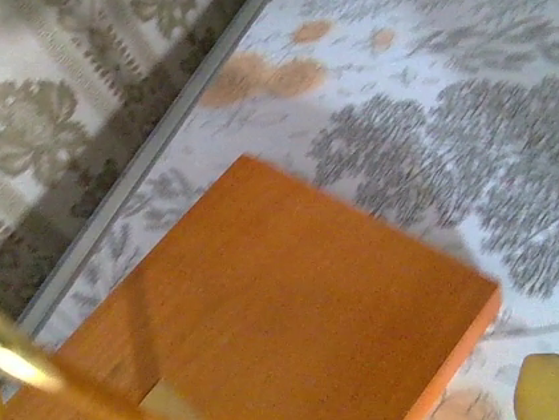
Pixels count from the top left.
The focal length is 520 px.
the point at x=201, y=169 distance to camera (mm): 262
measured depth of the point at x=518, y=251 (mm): 185
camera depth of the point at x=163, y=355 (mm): 185
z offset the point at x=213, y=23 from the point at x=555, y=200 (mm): 223
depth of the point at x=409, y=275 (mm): 173
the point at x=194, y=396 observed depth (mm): 172
